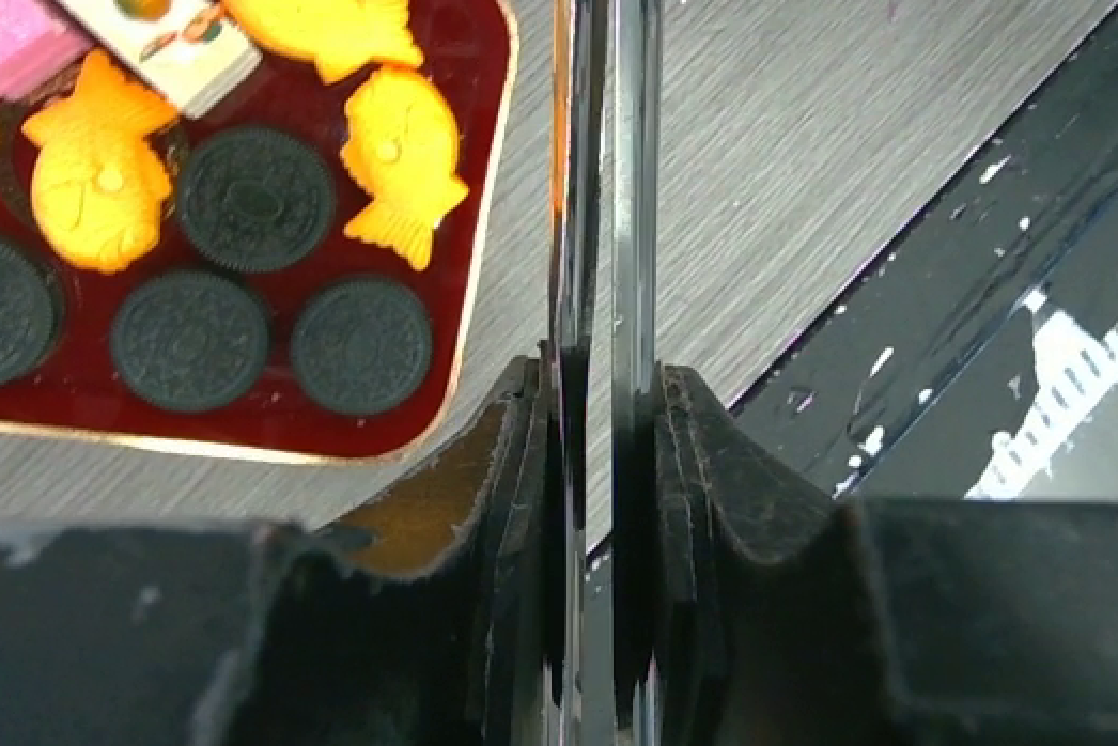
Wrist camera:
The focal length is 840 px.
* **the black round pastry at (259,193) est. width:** 4 cm
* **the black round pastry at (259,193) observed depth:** 26 cm
